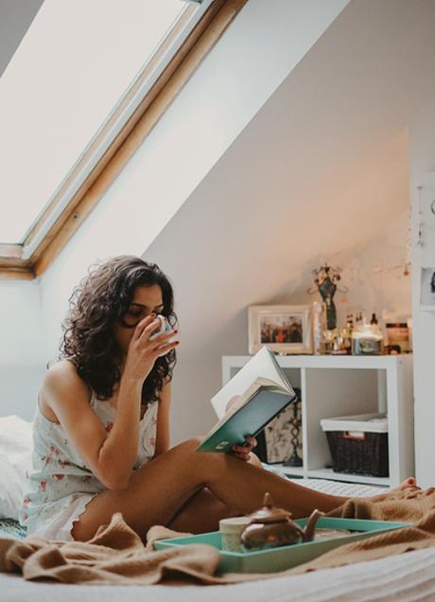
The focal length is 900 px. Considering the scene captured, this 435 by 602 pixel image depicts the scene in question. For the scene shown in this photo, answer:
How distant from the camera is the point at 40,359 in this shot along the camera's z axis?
355 centimetres

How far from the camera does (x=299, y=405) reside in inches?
148

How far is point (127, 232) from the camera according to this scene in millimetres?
3256

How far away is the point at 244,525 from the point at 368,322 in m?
2.51

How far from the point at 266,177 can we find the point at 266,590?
208cm

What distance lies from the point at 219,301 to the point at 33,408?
33.7 inches

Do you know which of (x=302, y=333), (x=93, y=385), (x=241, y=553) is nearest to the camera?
(x=241, y=553)

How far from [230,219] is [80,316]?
3.83 ft

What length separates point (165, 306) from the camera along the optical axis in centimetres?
233

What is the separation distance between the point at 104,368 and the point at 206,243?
4.16ft

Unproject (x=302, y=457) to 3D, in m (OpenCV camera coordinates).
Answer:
(0.35, 0.65, 3.70)

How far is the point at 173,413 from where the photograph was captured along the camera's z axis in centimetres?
384

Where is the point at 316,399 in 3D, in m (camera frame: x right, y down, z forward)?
(0.40, 0.40, 3.63)

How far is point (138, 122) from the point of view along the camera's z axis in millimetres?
3148

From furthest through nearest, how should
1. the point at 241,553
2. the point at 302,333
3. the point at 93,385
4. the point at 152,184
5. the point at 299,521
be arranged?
the point at 302,333 > the point at 152,184 > the point at 93,385 > the point at 299,521 > the point at 241,553

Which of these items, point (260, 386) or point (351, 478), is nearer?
point (260, 386)

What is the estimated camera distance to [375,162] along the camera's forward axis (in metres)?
3.40

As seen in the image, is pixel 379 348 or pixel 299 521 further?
pixel 379 348

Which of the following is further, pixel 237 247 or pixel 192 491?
pixel 237 247

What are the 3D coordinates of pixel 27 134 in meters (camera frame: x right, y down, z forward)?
(-0.68, -0.60, 3.22)

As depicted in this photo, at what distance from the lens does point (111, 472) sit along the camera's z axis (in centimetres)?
196

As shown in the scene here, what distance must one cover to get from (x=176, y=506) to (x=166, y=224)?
1310 millimetres

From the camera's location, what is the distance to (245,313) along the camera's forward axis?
152 inches
